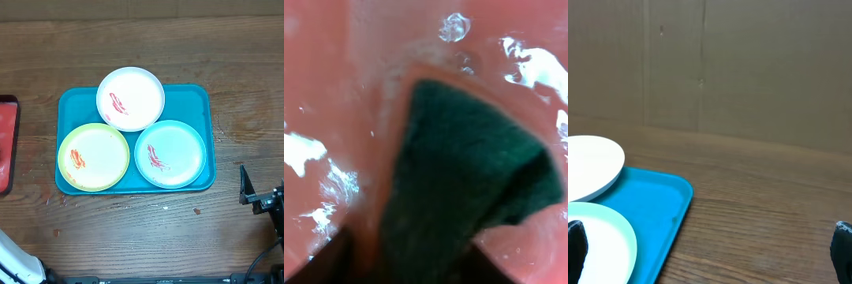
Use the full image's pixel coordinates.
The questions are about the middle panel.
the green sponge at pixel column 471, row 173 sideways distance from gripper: Right: 0.022 meters
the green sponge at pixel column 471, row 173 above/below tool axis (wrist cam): Up: 0.030 meters
